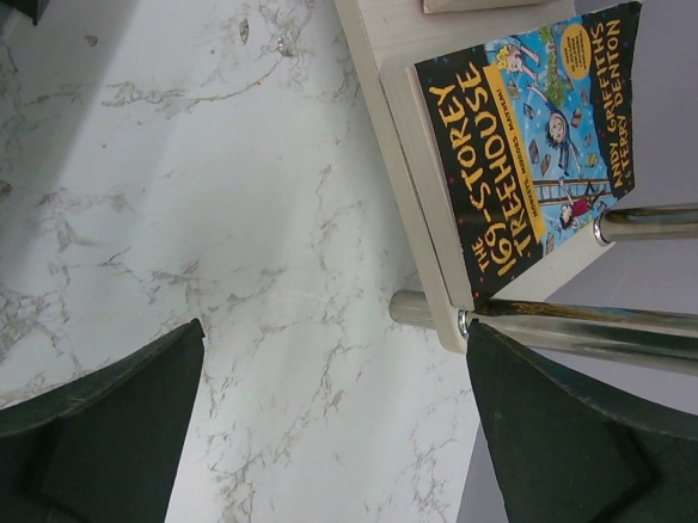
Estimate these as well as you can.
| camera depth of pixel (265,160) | 0.271 m |
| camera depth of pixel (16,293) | 0.203 m |
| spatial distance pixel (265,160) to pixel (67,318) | 0.132 m |
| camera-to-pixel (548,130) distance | 0.278 m |
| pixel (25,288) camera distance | 0.205 m |
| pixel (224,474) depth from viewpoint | 0.258 m |
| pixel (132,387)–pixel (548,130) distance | 0.265 m |
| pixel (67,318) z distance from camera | 0.214 m |
